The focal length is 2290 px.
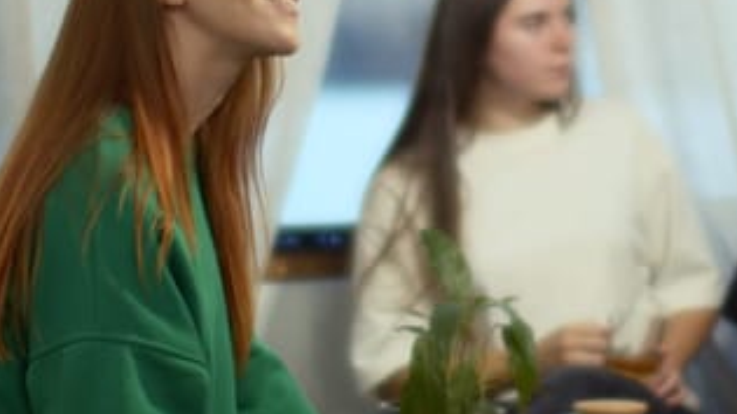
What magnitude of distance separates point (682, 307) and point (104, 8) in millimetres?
1605

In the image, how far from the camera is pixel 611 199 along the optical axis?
3.53 m

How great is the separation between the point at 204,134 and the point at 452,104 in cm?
118

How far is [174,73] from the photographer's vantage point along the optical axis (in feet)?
7.24

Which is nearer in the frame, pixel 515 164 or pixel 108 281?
pixel 108 281

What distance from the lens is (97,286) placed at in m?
2.05

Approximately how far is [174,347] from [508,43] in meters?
1.52

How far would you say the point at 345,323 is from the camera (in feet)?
12.1

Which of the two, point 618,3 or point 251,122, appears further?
point 618,3

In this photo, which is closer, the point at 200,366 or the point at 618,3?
the point at 200,366

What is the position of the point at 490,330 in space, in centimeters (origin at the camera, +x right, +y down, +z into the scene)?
(18, 18, 340)

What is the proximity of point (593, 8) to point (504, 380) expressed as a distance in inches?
30.6

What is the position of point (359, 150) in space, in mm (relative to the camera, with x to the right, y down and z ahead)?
(-15, -93, 3807)

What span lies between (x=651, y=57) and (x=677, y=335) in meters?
0.53

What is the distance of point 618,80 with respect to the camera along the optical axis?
3.82 metres

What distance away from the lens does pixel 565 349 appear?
3314mm

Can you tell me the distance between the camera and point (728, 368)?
389 cm

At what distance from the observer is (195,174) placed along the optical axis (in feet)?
7.62

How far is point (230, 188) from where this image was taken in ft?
7.67

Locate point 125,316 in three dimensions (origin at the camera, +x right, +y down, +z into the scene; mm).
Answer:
(-217, 98, 2056)

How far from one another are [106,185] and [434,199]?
1383mm
